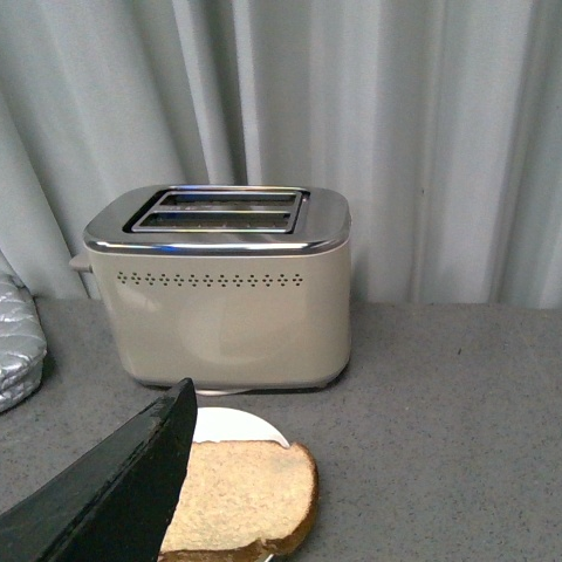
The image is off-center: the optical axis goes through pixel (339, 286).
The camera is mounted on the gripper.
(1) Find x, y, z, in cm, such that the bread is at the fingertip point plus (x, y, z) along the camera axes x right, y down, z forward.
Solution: (-8.0, 14.2, 27.2)
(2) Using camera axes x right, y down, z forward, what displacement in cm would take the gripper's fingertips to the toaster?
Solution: (-11.2, -2.8, 31.8)
